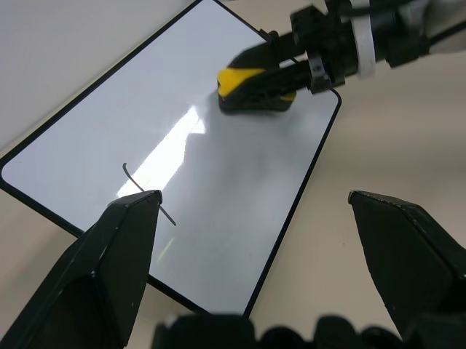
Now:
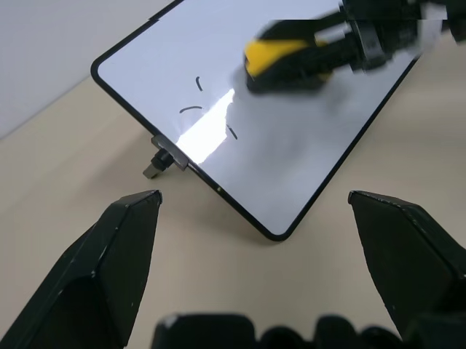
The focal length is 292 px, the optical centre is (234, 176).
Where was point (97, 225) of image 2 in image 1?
on the gripper
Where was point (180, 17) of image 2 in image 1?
[100, 100]
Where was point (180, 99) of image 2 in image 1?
[108, 191]
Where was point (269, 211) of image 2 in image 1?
[222, 300]
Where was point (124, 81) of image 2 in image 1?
[39, 181]
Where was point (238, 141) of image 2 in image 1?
[178, 227]
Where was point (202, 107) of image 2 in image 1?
hidden
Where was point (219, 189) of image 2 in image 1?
[164, 287]
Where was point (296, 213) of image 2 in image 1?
[251, 294]
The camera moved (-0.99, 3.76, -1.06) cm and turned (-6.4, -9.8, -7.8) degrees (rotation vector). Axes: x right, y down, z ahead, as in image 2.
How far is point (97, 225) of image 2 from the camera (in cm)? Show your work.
Match in image 1: it moves with the camera, so can't triangulate
Depth by eye ≈ 7.0 cm
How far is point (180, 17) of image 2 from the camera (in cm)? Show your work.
Match in image 1: (100, 100)
Lens distortion: small
Without the rotation = (100, 100) rotated by (6.4, 9.8, 7.8) degrees = (166, 56)
Shift in y = 56 - 17 = 39 px
Pixels from centre = 56 - 176 = -120 px
Depth = (focal length × move down - pixels from centre × move ahead) / shift = (292 × 3.76 - (-120) × (-1.06)) / 39 = (1097.92 - 127.2) / 39 = 970.72 / 39 = 24.9 cm
